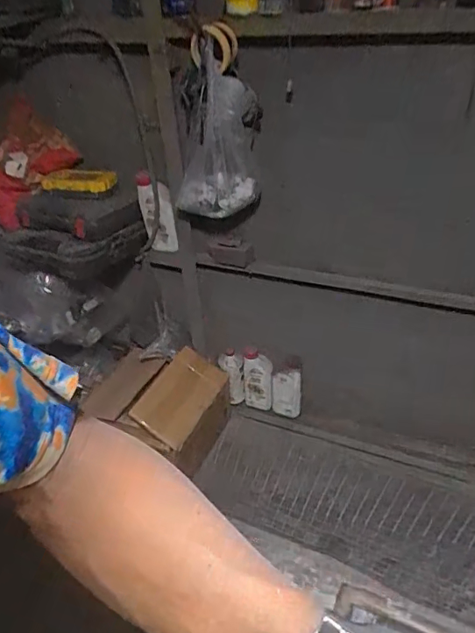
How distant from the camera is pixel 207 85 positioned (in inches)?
44.38

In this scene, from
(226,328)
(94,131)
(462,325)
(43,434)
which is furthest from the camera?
(226,328)

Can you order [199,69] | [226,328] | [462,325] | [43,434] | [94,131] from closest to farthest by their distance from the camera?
[43,434]
[199,69]
[462,325]
[94,131]
[226,328]

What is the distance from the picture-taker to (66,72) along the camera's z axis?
135.6 cm

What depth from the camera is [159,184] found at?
4.533 ft

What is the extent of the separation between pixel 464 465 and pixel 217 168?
43.97 inches

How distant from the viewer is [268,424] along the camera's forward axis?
172.0cm

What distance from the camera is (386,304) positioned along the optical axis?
132.4 cm

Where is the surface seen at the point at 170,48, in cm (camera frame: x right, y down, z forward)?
(-15.8, -62.9, 116.6)

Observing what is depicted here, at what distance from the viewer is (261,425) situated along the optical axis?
1728mm

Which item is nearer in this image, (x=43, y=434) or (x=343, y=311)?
(x=43, y=434)

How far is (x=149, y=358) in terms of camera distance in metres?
1.666

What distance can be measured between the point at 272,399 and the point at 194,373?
0.937 feet

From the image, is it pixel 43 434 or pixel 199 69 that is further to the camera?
pixel 199 69

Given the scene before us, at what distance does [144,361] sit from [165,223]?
505mm

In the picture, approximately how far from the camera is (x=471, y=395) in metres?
1.430

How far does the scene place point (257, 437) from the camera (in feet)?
5.612

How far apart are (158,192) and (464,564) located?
1296 millimetres

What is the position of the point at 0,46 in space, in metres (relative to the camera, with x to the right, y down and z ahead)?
(-0.592, -0.673, 1.240)

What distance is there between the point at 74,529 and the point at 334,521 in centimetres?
132.3

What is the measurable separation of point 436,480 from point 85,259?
1206 mm

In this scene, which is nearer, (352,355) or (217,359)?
(352,355)

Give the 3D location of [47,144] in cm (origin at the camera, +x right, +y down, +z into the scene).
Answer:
(-58.3, -52.9, 152.5)
